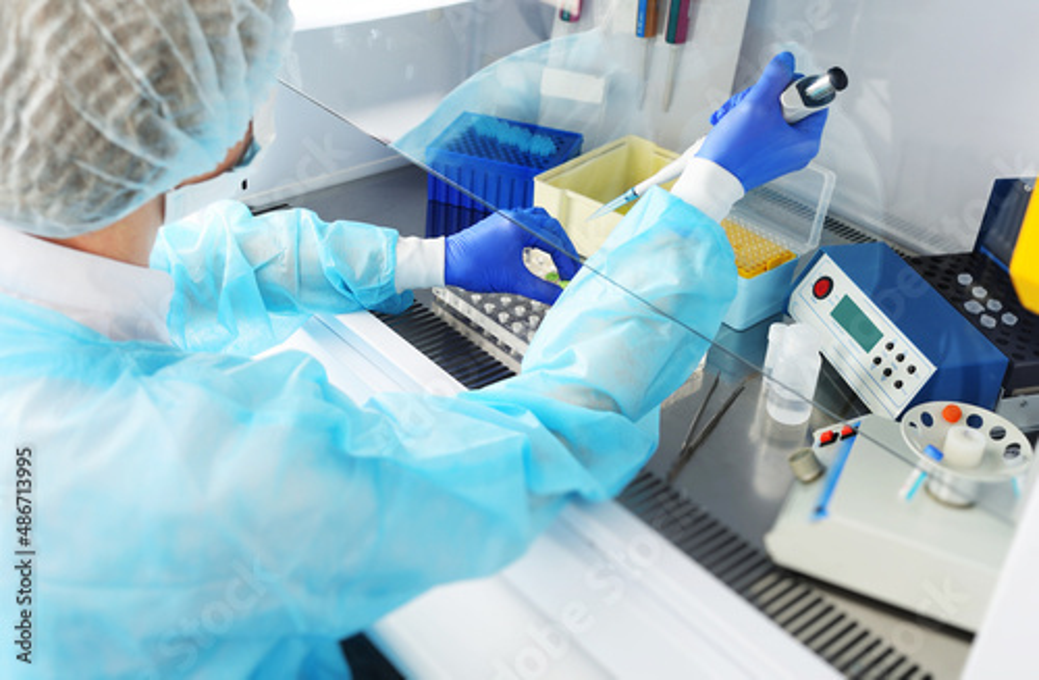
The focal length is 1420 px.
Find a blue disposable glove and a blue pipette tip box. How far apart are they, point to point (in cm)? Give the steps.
Blue disposable glove: at (763, 129), depth ≈ 103.1 cm
Blue pipette tip box: at (495, 161), depth ≈ 112.0 cm
Offset in the image plane ≈ 19.7 cm
Depth offset = 112.0 − 103.1 = 8.9 cm
Straight-line distance = √(offset in the image plane² + depth offset²) = √(19.7² + 8.9²) = 21.6 cm
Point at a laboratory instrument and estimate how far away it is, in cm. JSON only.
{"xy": [902, 527], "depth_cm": 89.2}
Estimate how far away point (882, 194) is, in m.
1.13
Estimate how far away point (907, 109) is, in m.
1.14
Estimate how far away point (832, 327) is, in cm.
109.5
